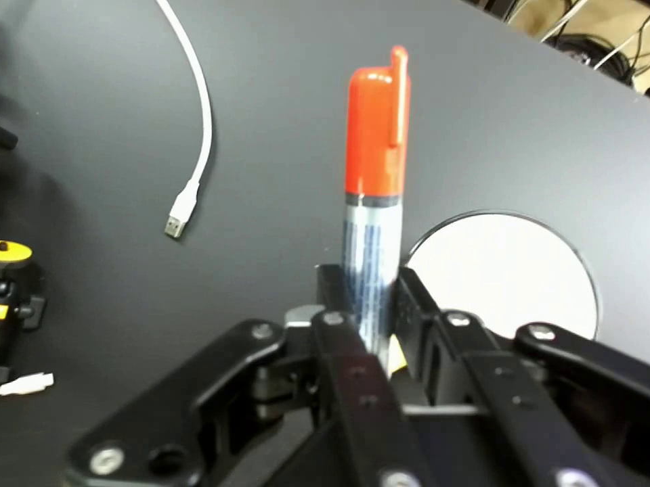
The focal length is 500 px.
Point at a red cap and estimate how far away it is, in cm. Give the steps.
Position in the image: (378, 97)
Edge pixels: (374, 195), (380, 67)
Span in the image = √((380 − 374)² + (195 − 67)²) = 128 px
Physical span ≈ 3.7 cm
Distance from the camera = focal length × physical span / span in the image = 500 × 3.7 / 128 = 14.5 cm
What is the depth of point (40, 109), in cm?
37.4
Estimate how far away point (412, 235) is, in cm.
33.5
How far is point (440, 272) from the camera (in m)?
0.24
